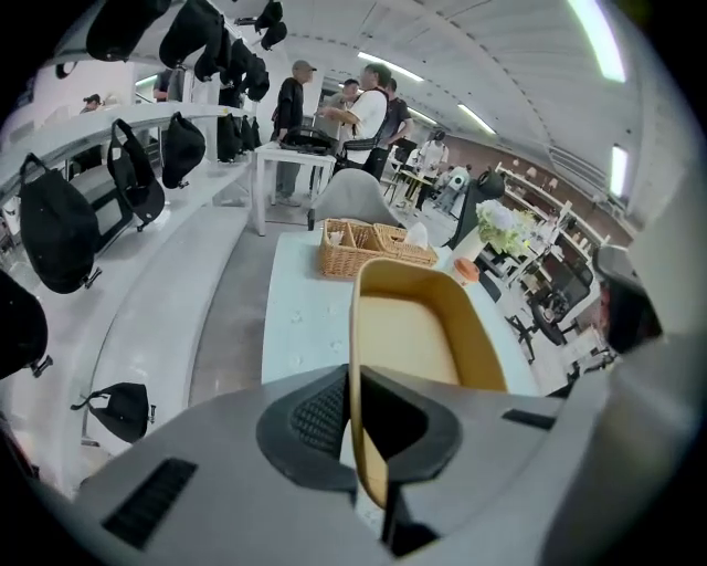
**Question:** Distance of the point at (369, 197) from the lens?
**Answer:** 88.0 cm.

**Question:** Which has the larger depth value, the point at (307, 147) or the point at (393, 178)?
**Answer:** That's the point at (393, 178).

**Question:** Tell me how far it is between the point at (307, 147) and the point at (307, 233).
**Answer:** Around 110.3 cm.

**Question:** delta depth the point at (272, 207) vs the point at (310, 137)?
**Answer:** 76.8 cm behind.

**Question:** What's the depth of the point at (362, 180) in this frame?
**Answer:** The camera is 83.6 cm from the point at (362, 180).

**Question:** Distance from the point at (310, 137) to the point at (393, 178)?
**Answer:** My estimate is 234.6 cm.

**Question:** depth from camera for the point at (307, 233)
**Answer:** That's 50.4 cm.

